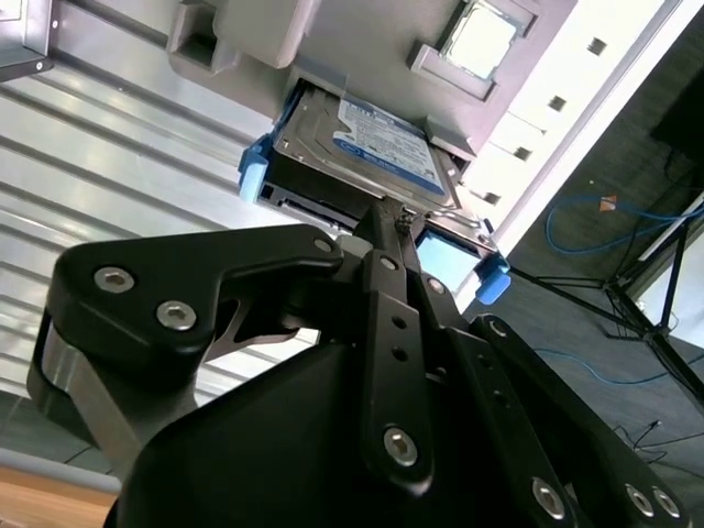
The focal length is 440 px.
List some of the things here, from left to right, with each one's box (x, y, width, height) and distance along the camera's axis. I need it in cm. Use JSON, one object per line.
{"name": "blue drive bracket", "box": [239, 84, 65, 120], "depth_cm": 15.4}
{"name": "silver hard drive", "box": [274, 88, 187, 125], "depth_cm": 20.8}
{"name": "blue drive bracket", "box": [474, 219, 38, 87], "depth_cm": 18.2}
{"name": "black metal stand", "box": [512, 219, 192, 197], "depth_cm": 113.3}

